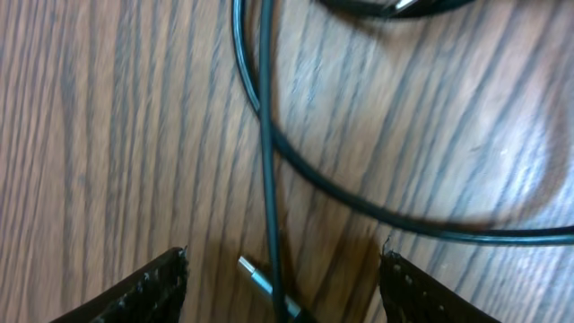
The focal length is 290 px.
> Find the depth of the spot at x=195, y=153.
~111 millimetres
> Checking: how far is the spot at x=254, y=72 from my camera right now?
~103 millimetres
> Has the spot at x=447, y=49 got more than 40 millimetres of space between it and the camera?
yes
